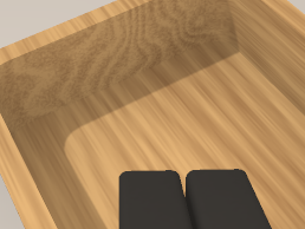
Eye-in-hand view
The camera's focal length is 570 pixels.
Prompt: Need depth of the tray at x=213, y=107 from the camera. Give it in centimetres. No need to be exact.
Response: 22cm

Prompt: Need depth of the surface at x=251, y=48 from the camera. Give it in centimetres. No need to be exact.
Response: 23cm

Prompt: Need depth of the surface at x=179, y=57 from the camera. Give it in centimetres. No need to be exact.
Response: 24cm

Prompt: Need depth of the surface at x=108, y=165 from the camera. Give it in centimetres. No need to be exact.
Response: 20cm

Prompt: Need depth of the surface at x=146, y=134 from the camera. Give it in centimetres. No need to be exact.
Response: 21cm

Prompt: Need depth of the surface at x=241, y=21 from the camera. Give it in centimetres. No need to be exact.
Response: 22cm

